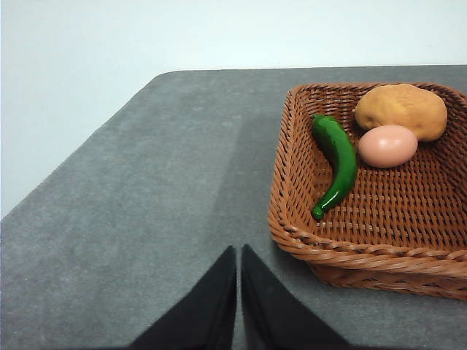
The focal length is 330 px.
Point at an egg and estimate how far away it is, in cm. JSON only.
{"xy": [387, 146], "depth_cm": 32.7}
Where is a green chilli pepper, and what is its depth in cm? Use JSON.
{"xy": [331, 138], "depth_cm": 35.3}
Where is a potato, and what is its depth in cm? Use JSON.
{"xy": [404, 105], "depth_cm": 35.3}
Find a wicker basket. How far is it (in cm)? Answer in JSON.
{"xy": [395, 236], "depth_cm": 27.1}
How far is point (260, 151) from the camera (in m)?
0.417
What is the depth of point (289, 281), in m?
0.251
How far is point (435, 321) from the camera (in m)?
0.219
